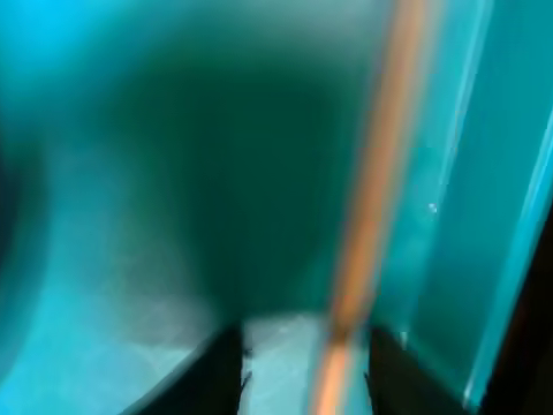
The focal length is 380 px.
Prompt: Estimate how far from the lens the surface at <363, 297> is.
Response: 94 millimetres

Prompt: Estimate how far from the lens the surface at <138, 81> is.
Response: 82 millimetres

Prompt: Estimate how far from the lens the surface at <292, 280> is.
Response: 94 millimetres

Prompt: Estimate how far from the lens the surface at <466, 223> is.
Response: 83 millimetres

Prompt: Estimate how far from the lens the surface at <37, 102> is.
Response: 82 millimetres

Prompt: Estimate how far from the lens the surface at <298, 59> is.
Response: 80 millimetres

